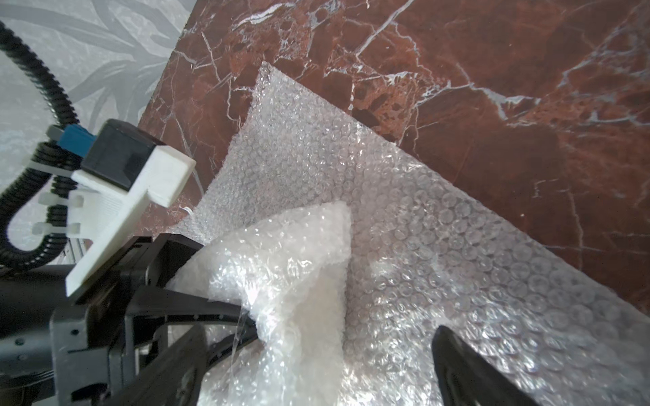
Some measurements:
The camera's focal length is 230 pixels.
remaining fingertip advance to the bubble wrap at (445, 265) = 6.8 centimetres
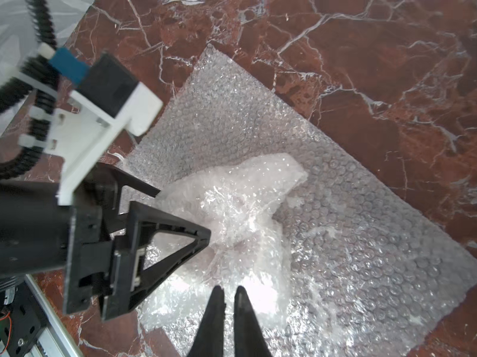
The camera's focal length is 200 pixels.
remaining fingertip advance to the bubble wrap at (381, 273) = 8.9 centimetres
